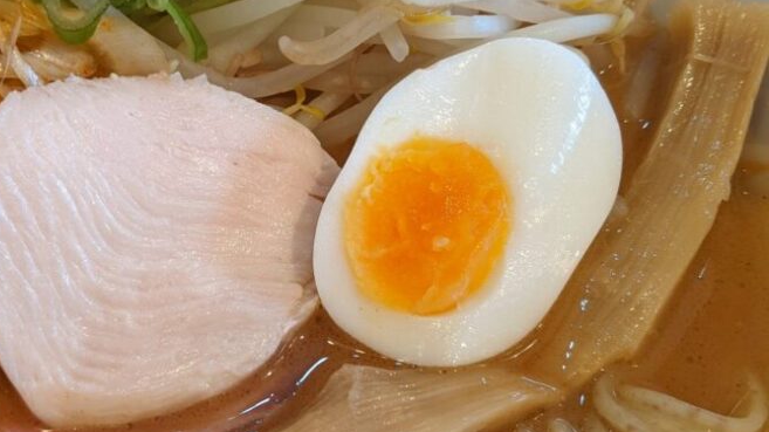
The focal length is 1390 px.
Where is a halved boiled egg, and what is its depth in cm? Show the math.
Pixel: (467, 201)
Endpoints: (362, 341), (579, 55)
Apparent span = √((579 - 362)² + (341 - 55)²) = 359 px
True span ≈ 5.5 cm
Depth = focal length × true span / apparent span = 1390 × 5.5 / 359 = 21.3 cm
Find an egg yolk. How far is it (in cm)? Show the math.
Pixel: (425, 224)
Endpoints: (382, 303), (468, 145)
Apparent span = √((468 - 382)² + (303 - 145)²) = 180 px
True span ≈ 2.7 cm
Depth = focal length × true span / apparent span = 1390 × 2.7 / 180 = 20.9 cm
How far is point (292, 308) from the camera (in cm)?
22.1
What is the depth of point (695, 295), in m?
0.23
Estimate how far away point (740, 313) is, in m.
0.23
